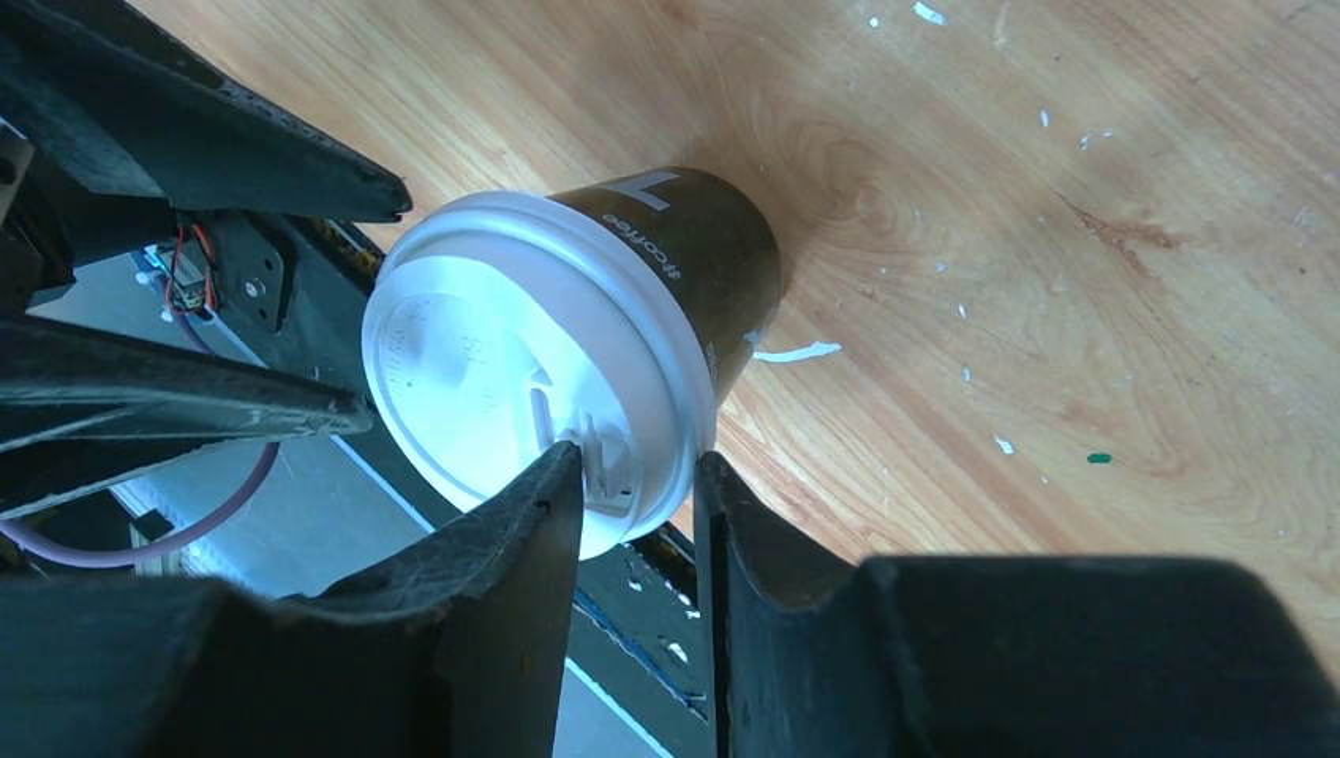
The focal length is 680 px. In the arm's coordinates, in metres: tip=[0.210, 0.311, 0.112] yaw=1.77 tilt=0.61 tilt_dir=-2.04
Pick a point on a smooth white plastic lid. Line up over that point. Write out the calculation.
Smooth white plastic lid: at (533, 348)
Spot straight below the gripper: (636, 457)
Error right in the image ~ -0.014 m
Error up in the image ~ 0.029 m
Image right, in the arm's axes = (cos(yaw), sin(yaw)) = (cos(1.77), sin(1.77)) = (-0.198, 0.980)
Image up, in the arm's axes = (-sin(yaw), cos(yaw)) = (-0.980, -0.198)
Move = error right * image right + error up * image up = -0.014 * (-0.198, 0.980) + 0.029 * (-0.980, -0.198) = (-0.026, -0.019) m
Goal = tip + move = (0.210, 0.311) + (-0.026, -0.019) = (0.184, 0.292) m
Length of the move = sqrt((-0.026)**2 + (-0.019)**2) = 0.032 m
Lined up before the move (within 0.02 m)? 0.032 >= 0.02, so no
